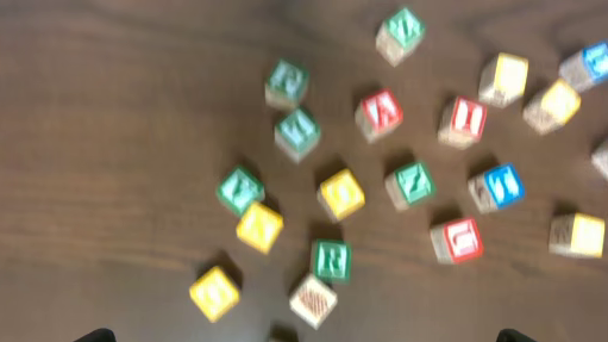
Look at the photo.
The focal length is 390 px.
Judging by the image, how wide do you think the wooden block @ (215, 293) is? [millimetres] ~34 mm
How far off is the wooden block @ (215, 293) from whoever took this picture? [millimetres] ~314 mm
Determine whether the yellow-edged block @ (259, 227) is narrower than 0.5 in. no
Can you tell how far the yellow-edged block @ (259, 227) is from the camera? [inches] ~12.7 in
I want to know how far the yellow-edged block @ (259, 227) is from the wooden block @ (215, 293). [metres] ~0.065 m
